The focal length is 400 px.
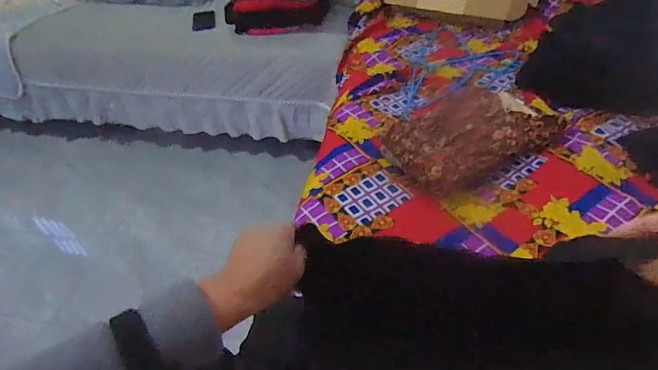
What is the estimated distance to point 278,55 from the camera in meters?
1.25

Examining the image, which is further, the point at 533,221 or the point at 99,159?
the point at 99,159

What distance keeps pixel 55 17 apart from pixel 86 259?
857 mm

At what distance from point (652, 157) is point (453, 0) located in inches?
25.46

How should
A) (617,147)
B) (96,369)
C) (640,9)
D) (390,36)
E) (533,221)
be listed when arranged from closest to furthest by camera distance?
1. (96,369)
2. (533,221)
3. (617,147)
4. (640,9)
5. (390,36)

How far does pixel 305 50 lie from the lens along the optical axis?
124.2cm

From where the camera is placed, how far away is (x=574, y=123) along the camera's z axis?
0.85 meters

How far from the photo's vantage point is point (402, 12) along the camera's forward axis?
125.0cm

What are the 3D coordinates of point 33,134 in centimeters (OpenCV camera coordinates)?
(-129.2, -21.9, 172.1)

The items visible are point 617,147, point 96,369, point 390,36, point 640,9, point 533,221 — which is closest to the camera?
point 96,369

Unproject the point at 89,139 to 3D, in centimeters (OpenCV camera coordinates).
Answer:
(-96.8, -18.2, 159.7)

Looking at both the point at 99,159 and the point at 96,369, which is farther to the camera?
the point at 99,159

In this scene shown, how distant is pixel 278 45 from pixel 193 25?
31.0cm

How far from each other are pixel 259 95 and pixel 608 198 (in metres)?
0.97

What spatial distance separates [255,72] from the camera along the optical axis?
1.27 m

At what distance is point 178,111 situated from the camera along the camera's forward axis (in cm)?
137.9

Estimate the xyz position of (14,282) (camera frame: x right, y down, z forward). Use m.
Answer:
(-0.915, 0.282, 1.144)

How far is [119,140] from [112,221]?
0.44m

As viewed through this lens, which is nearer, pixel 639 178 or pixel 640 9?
pixel 639 178

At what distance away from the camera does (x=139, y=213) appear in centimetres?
129.3

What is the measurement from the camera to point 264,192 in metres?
1.34

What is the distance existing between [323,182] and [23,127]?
5.362ft

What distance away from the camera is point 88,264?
116.8 cm
